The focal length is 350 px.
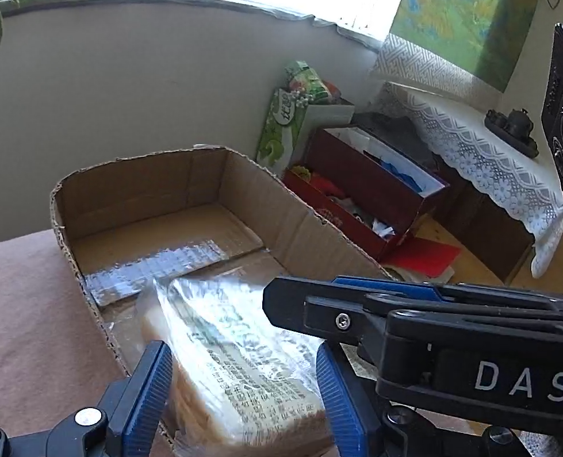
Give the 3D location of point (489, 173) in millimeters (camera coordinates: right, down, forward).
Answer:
(599, -165, 882)

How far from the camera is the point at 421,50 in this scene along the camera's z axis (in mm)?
1028

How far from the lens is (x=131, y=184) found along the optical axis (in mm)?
274

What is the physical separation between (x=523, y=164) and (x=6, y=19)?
1207 millimetres

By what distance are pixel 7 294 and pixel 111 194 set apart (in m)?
0.117

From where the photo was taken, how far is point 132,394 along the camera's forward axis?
0.077 meters

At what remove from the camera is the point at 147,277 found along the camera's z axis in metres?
0.251

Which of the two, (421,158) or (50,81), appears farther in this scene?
(421,158)

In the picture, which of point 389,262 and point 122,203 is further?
point 389,262

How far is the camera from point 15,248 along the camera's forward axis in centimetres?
23.2

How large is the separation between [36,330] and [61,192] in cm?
10.1

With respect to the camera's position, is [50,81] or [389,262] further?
[389,262]

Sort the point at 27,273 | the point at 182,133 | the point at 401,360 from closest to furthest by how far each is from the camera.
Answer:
1. the point at 401,360
2. the point at 27,273
3. the point at 182,133

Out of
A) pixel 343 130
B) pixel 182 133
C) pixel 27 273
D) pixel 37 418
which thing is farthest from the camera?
pixel 343 130

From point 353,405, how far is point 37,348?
206 millimetres

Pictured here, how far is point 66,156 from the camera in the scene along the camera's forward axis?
58.1 centimetres

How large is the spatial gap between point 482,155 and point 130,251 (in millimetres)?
969

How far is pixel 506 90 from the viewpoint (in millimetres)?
1728

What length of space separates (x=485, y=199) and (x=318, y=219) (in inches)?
47.32

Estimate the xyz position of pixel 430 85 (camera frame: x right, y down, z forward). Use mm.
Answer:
(575, -547, 1190)

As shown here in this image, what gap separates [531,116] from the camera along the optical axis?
1.665 m

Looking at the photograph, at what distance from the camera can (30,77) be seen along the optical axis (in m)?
0.443

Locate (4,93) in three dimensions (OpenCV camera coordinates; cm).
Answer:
(-44.9, -24.0, 42.3)
